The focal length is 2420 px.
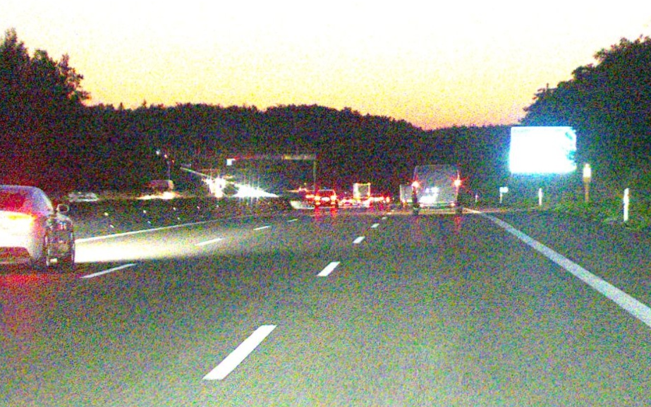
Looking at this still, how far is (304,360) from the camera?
766 inches

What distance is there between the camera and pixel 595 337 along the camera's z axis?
22106 mm

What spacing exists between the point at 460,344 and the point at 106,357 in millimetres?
3337

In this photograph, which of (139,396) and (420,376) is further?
(420,376)

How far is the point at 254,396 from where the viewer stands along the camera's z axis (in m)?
16.4

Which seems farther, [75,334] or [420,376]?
[75,334]

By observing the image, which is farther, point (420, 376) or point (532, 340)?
point (532, 340)

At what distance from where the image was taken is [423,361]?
19.4 m

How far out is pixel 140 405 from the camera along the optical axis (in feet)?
51.8

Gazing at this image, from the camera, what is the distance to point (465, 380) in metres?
17.7

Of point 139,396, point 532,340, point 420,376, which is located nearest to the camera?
point 139,396

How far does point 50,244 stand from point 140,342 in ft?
51.5

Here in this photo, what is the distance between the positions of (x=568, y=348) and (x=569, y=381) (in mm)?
3098

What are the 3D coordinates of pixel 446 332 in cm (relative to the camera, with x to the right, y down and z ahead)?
(115, 121, 2281)

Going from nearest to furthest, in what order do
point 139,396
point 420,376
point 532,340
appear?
point 139,396 < point 420,376 < point 532,340

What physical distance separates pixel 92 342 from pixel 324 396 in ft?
17.9

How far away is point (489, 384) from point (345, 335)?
17.8 ft

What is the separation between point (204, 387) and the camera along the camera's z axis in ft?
56.2

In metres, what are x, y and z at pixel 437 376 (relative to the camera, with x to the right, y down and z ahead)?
(0.84, 1.28, 18.08)

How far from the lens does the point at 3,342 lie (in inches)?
853

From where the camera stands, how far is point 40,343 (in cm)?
2135

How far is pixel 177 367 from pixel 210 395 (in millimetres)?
2263

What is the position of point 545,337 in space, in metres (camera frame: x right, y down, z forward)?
(2.02, 1.22, 22.17)
